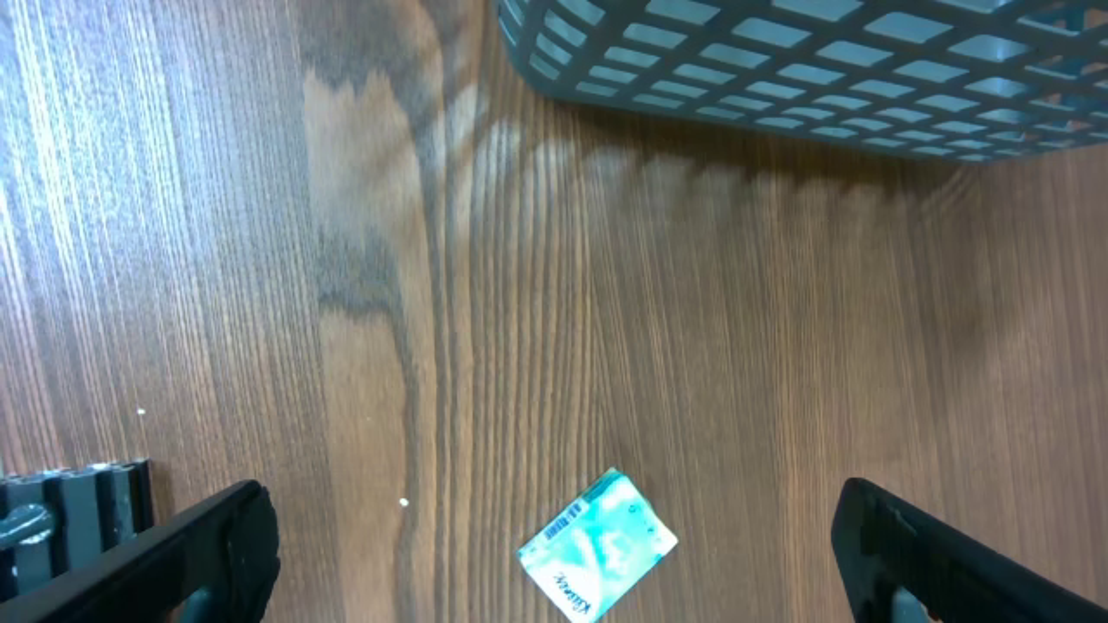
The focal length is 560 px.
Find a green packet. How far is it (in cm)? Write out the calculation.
Pixel: (606, 542)
Edge pixels: (564, 511), (631, 586)
Size in the image = √((631 - 564)² + (586 - 511)²) = 101 px
Real size ≈ 5.5 cm
Depth = focal length · real size / size in the image = 560 · 5.5 / 101 = 30.5 cm
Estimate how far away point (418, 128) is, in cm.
30.9
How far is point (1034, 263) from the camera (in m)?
0.428
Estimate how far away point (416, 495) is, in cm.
30.7
